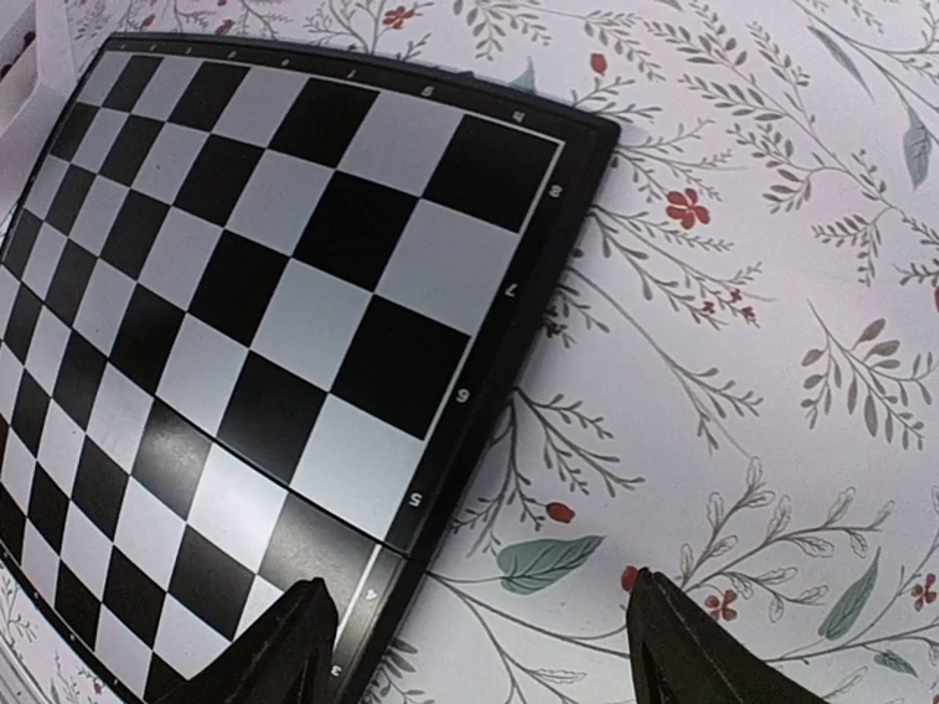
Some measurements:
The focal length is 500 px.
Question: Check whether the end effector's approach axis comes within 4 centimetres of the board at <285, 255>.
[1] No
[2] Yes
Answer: [1] No

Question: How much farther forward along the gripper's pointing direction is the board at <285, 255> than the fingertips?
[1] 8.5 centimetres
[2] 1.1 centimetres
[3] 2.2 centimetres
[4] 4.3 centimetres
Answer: [1] 8.5 centimetres

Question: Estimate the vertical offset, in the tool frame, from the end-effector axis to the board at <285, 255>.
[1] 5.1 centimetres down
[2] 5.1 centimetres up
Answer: [2] 5.1 centimetres up

